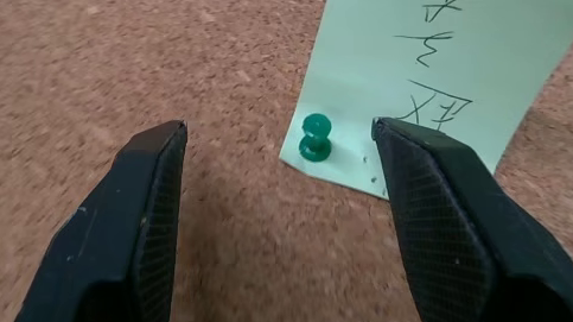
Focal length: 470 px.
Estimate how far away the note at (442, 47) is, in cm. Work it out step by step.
Real span ≈ 5.0 cm
Opposite edges: (323, 13), (548, 78)
Span in the image = sqrt((548 - 323)^2 + (78 - 13)^2) = 234 px
Distance = focal length * real span / span in the image = 470 * 5.0 / 234 = 10.0 cm
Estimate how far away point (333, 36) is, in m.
0.112
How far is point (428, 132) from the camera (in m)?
0.098
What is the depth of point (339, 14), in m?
0.109
